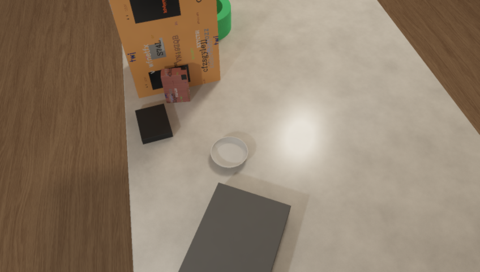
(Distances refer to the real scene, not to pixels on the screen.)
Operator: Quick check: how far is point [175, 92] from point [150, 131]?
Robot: 8.2 cm
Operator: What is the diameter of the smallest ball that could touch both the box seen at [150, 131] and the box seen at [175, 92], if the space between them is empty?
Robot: 1.1 cm
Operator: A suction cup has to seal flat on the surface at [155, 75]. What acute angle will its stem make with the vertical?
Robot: 90°
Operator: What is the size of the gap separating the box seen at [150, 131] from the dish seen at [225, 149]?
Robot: 7.1 cm
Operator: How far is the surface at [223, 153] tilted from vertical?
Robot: 90°
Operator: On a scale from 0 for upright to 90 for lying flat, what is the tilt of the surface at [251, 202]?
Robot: 90°
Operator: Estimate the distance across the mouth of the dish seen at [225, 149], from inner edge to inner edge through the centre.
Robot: 5.6 cm
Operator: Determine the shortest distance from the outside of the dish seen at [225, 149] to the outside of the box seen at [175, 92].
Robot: 10.5 cm
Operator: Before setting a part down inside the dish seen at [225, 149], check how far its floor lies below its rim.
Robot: 0.8 cm
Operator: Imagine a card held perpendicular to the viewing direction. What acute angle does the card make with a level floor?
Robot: 37°
